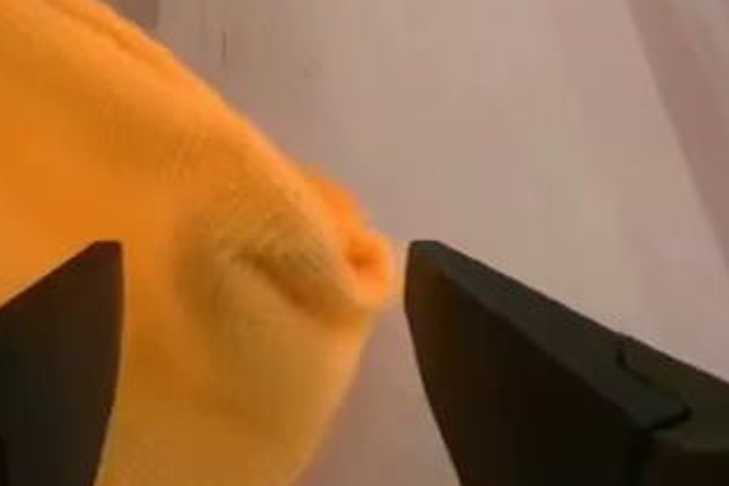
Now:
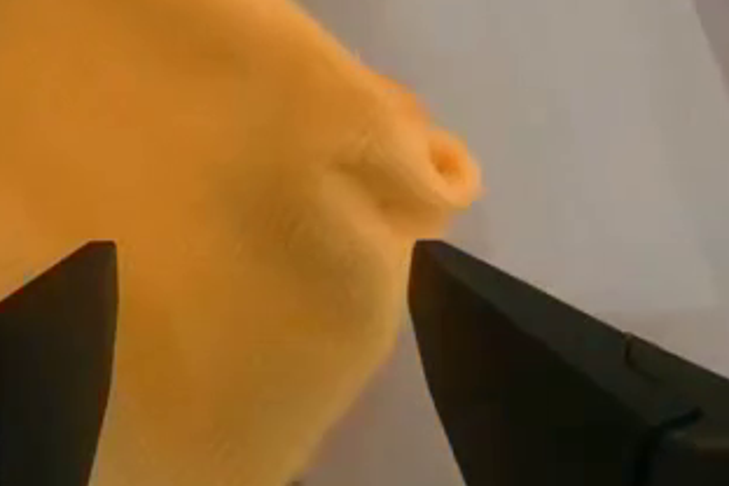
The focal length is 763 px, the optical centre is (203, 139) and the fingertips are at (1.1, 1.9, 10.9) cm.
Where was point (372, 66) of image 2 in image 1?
[297, 162]
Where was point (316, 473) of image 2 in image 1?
out of view
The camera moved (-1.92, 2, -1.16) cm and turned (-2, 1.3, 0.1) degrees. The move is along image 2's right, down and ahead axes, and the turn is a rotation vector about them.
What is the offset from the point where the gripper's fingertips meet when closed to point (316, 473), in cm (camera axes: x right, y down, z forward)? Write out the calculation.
Match in image 1: out of view, so can't triangulate
Depth by eye ≈ 14.4 cm
Right of the camera = (x - centre x) × depth / focal length = (316 - 203) × 14.4 / 763 = 2.1 cm
Down from the camera = (y - centre y) × depth / focal length = (473 - 139) × 14.4 / 763 = 6.3 cm
From the fingertips = (right, down, depth) - fingertips = (2.1, 6.3, 14.4) - (1.1, 1.9, 10.9) = (1.0, 4.4, 3.5) cm
Between the fingers? no
